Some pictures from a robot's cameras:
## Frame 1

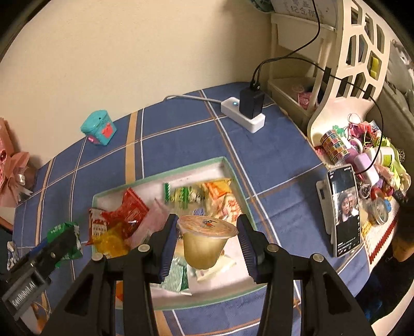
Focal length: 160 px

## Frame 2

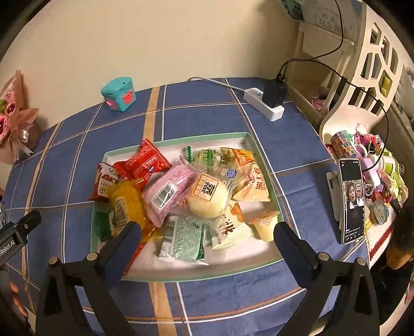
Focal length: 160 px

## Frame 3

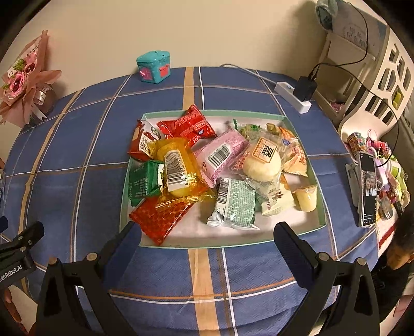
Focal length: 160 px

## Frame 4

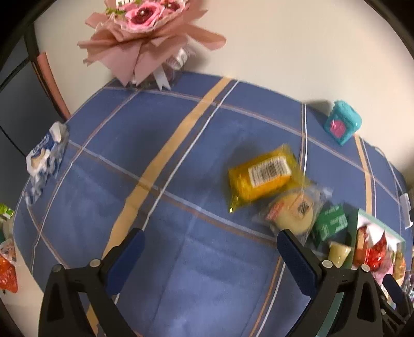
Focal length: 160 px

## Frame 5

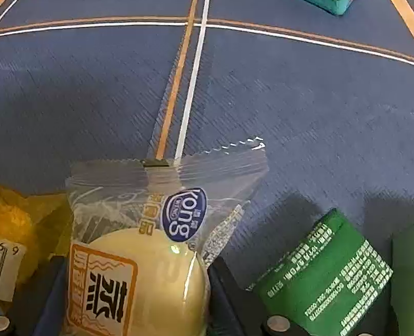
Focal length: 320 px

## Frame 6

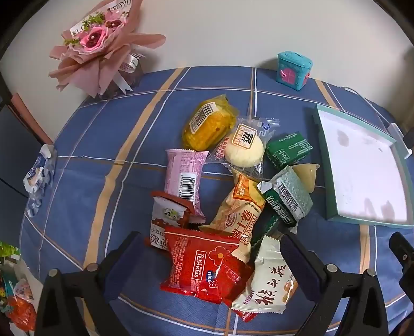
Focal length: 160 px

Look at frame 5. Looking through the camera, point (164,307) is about 8.9 centimetres away.
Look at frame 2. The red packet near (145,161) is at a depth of 24.4 centimetres.
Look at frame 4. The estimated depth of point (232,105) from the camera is 31.9 centimetres.
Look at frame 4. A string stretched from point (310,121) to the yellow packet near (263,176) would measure 27.4 centimetres.
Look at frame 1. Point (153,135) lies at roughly 37.7 centimetres from the camera.
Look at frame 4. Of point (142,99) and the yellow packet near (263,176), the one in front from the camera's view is the yellow packet near (263,176).
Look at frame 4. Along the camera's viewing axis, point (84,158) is 25.2 centimetres out.
